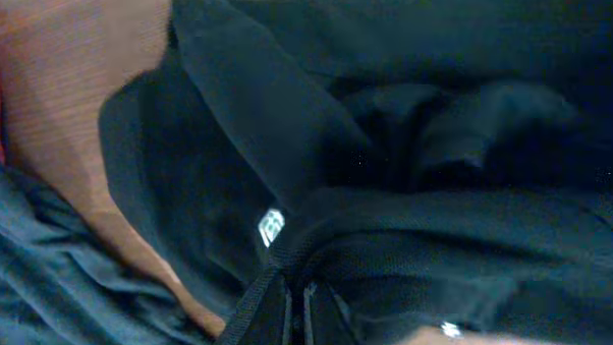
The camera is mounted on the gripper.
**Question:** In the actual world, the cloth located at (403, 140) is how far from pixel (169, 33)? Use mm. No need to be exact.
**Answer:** 176

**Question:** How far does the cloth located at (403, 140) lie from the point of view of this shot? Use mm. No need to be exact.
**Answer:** 171

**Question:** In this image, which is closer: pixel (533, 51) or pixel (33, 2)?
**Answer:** pixel (533, 51)

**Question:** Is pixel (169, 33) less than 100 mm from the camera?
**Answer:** no

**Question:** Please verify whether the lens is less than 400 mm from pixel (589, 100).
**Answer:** yes

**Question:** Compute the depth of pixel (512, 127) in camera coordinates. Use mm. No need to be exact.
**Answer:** 160

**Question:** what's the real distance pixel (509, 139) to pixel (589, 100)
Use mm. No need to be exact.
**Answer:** 43

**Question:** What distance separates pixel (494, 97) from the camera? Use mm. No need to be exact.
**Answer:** 156

